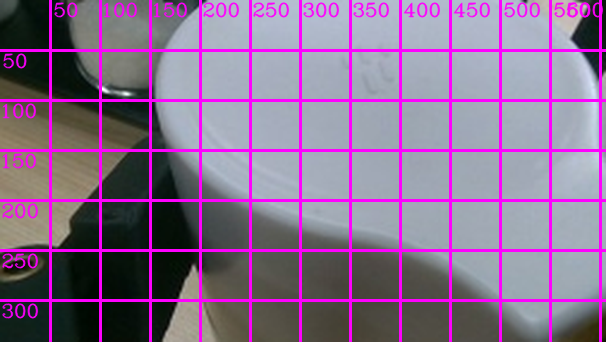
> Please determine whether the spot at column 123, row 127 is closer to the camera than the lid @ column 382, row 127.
no
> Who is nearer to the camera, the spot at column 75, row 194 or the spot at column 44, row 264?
the spot at column 44, row 264
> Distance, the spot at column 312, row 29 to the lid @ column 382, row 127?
approximately 1.8 centimeters
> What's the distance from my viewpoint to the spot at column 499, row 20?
approximately 6.8 centimeters
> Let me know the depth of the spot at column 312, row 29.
approximately 6.6 centimeters
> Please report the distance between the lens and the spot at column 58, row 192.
approximately 22.9 centimeters
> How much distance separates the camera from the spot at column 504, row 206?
approximately 5.2 centimeters
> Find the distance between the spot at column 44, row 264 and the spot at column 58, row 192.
approximately 18.2 centimeters
